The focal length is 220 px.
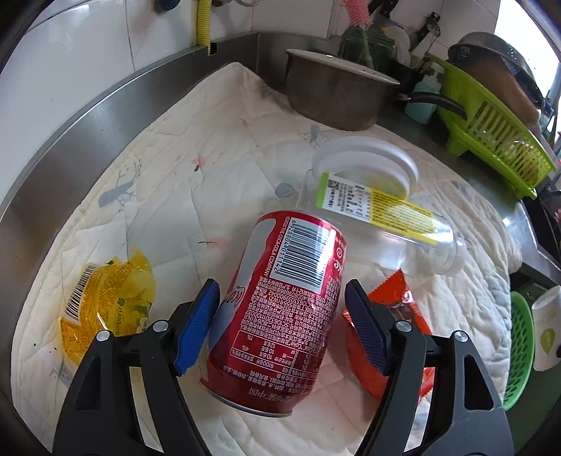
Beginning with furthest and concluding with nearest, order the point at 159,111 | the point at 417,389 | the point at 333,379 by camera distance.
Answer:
1. the point at 159,111
2. the point at 333,379
3. the point at 417,389

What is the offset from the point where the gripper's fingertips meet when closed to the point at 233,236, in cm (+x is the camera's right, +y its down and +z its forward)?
(-4.1, -2.6, 5.1)

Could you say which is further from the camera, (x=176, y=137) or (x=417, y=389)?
(x=176, y=137)

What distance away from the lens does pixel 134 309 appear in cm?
11.6

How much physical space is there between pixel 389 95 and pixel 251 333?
341mm

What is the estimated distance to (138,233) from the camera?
0.170 m

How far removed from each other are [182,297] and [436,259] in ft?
0.665

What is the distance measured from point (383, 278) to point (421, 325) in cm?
5.6

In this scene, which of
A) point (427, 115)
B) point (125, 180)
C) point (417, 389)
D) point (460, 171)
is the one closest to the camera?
point (417, 389)

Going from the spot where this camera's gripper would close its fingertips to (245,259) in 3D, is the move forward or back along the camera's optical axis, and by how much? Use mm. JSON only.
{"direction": "back", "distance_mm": 22}

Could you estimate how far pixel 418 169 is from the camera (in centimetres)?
26.6

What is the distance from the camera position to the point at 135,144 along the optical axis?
16.6 centimetres

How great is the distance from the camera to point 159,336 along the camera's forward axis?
6.3 centimetres

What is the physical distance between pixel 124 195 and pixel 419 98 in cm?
44.1

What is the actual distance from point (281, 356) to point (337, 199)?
0.102 m

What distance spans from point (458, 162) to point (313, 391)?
0.478 metres

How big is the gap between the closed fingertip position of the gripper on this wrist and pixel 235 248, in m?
0.062

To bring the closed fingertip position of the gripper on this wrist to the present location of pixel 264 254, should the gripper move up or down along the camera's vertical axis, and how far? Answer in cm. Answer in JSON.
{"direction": "up", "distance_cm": 2.2}

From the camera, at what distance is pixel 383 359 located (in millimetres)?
61

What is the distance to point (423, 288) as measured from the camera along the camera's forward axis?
167 millimetres

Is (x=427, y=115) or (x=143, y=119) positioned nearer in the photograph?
(x=143, y=119)

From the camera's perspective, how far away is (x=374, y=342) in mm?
71

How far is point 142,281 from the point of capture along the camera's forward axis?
0.123 metres

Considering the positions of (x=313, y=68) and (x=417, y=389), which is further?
(x=313, y=68)

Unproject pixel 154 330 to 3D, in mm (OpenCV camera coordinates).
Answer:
(-49, 40, 66)

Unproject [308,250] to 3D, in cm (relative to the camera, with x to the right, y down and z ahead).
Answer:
(1.3, 1.1, 10.6)

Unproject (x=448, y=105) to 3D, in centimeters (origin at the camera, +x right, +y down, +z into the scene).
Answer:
(30.0, -21.9, 25.5)
